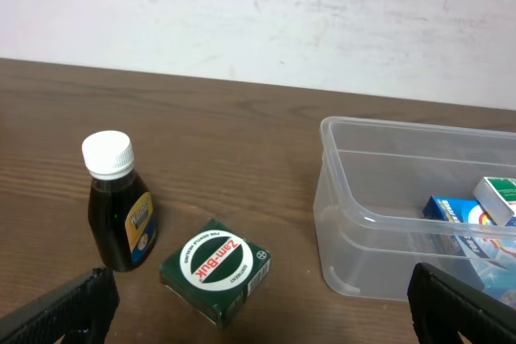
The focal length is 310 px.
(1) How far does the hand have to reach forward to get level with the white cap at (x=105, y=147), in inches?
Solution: 4.6in forward.
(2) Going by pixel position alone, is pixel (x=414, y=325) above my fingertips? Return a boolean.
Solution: False.
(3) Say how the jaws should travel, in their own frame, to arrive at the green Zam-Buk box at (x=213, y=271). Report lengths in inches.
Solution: The fingertips will meet the green Zam-Buk box at (x=213, y=271) after a gripper-frame move of 1.2in to the left, 3.8in down and 4.1in forward.
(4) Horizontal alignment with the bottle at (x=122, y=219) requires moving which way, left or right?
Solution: I'd say left.
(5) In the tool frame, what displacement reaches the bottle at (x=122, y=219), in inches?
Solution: In the gripper's own frame, the offset from the fingertips to the bottle at (x=122, y=219) is 3.7in to the left, 2.1in down and 4.4in forward.
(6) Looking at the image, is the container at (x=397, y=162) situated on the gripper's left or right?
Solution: From what I can see, right.
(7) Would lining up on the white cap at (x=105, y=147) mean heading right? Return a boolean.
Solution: False
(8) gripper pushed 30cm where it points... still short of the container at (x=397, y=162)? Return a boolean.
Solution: False
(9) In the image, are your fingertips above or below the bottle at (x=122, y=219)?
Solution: In the image, the fingertips are below the bottle at (x=122, y=219).
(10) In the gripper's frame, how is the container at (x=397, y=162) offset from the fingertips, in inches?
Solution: The hand-frame displacement from the fingertips to the container at (x=397, y=162) is 5.6in to the right, 2.2in down and 8.4in forward.
